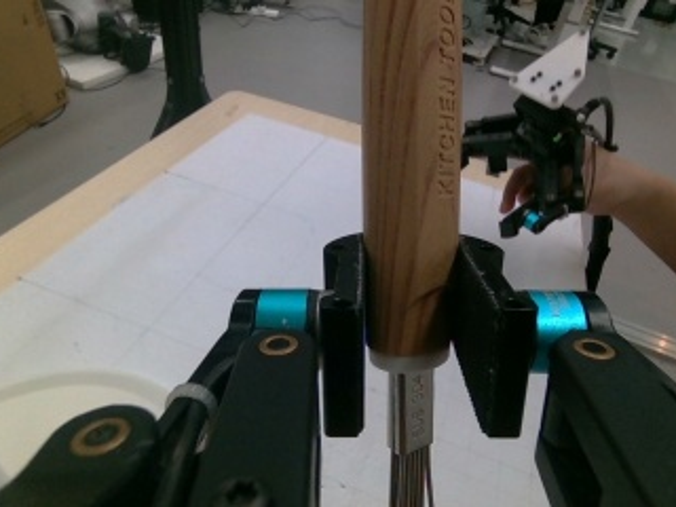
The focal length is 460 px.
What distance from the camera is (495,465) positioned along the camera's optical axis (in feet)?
1.100

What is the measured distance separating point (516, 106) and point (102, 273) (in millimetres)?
409

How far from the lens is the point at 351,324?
0.077 meters

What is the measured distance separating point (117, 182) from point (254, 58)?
256.9 centimetres

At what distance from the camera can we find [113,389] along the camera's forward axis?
1.095ft

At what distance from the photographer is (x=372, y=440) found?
339mm

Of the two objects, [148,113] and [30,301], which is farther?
[148,113]

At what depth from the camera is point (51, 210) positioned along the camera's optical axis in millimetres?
494

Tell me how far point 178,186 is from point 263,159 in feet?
0.399

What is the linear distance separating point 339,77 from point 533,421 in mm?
2737

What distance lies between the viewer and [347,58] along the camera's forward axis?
3.089m

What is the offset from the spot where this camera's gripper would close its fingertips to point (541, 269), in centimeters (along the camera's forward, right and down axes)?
(40.9, 22.2, 1.1)

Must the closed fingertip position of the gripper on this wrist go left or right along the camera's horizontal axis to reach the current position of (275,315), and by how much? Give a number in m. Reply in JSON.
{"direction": "left", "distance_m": 0.028}

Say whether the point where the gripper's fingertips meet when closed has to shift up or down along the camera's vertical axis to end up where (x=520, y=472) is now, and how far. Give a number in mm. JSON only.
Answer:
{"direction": "down", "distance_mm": 156}

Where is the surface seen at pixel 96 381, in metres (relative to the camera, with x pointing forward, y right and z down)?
(0.337, -0.172, 0.091)

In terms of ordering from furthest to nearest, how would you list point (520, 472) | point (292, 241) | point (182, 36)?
point (182, 36) > point (292, 241) > point (520, 472)

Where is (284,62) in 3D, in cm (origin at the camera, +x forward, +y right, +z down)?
(285.4, -32.8, -118.3)

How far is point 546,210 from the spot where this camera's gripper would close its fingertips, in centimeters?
32.5

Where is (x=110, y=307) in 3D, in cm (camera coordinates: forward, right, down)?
(40.2, -19.3, 4.6)

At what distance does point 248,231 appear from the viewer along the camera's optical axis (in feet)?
1.650

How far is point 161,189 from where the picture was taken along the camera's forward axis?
53.8 centimetres

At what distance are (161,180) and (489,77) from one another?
3.249 m

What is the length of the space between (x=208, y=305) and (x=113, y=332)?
77mm

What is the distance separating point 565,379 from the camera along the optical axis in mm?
65

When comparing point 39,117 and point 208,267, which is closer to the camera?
point 208,267

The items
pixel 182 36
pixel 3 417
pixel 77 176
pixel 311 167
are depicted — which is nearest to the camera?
pixel 3 417
